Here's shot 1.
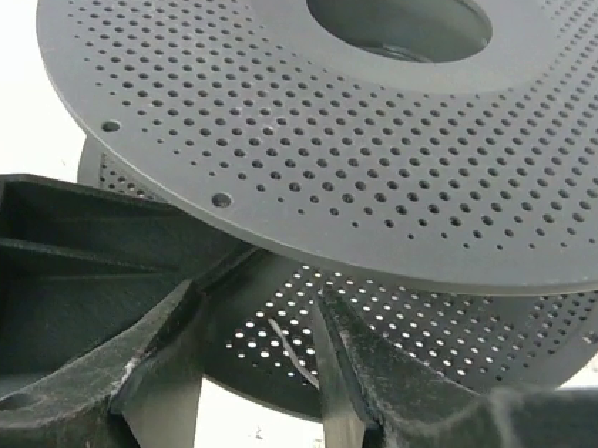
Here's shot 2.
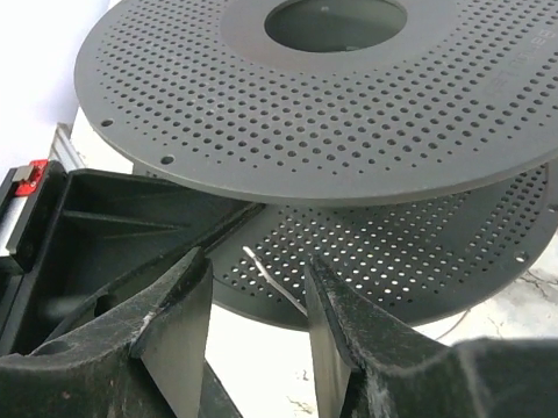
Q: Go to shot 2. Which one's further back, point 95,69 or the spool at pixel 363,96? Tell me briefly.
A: point 95,69
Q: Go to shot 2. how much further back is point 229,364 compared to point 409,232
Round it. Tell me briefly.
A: Roughly 27 cm farther from the camera.
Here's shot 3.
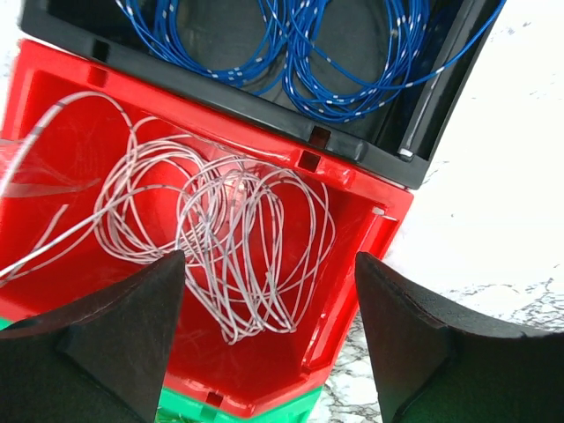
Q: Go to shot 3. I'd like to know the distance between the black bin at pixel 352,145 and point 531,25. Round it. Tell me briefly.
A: Just about 14 cm.
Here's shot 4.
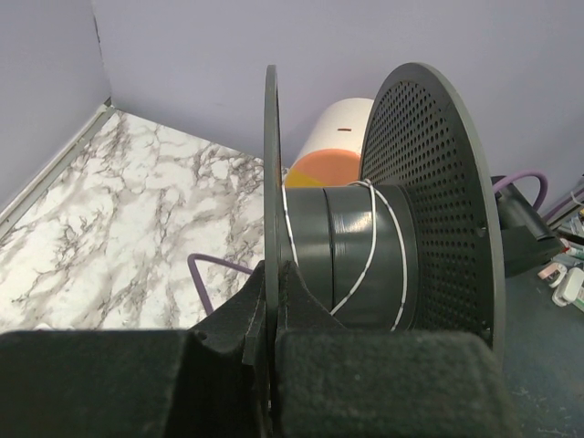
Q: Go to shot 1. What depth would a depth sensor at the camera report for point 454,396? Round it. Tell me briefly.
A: About 8 cm.
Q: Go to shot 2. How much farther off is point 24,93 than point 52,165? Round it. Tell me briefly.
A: Roughly 56 cm farther from the camera.
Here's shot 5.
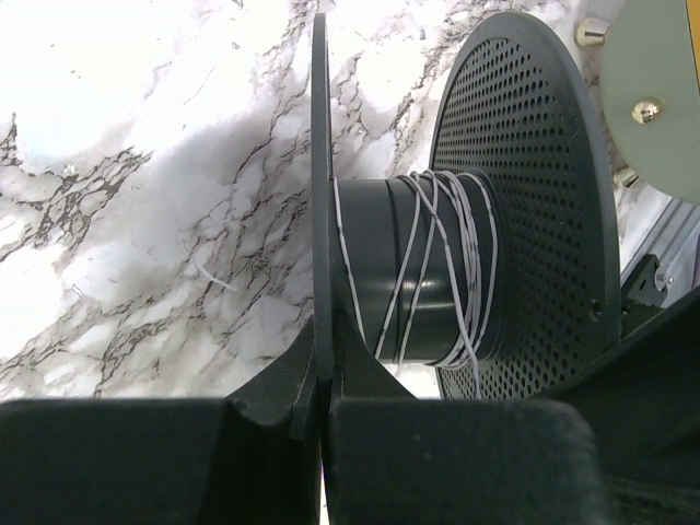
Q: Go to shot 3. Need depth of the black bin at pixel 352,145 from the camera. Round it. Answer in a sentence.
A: The depth is 13 cm.
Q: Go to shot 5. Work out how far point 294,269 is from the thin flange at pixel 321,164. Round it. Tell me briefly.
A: Roughly 19 cm.
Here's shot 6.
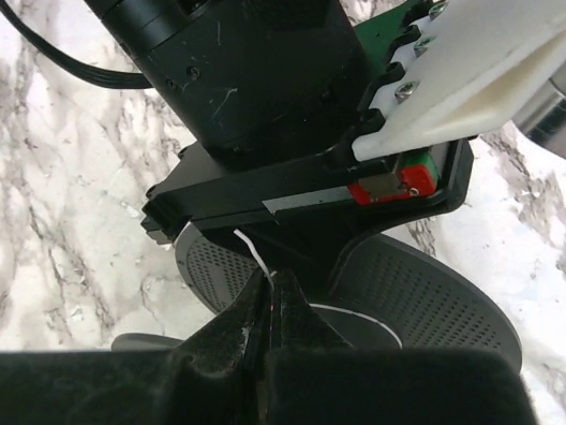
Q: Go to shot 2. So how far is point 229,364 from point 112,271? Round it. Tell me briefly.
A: Looks like 31 cm.
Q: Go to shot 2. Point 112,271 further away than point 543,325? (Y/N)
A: N.
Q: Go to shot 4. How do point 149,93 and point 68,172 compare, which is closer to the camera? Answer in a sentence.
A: Point 68,172 is nearer the lens.
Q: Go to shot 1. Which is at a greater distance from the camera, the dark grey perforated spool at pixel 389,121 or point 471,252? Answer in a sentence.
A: It would be the dark grey perforated spool at pixel 389,121.
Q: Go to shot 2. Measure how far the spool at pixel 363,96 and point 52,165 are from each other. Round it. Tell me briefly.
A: Somewhere around 12 cm.
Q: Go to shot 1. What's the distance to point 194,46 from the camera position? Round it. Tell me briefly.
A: Maybe 13 cm.
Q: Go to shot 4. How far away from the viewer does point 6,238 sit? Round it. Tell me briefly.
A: Close to 59 cm.
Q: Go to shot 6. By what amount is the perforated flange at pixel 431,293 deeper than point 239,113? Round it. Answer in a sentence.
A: It's 7 cm farther away.
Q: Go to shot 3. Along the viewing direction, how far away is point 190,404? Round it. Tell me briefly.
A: Depth: 16 cm.
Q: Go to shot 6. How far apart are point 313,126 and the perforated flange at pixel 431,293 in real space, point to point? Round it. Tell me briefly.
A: Roughly 11 cm in a straight line.
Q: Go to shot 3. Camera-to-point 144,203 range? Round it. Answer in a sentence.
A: It's about 22 cm away.
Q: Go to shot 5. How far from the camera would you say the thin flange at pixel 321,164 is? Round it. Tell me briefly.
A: Around 9 cm.
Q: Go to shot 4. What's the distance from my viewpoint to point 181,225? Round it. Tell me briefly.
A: Close to 68 cm.
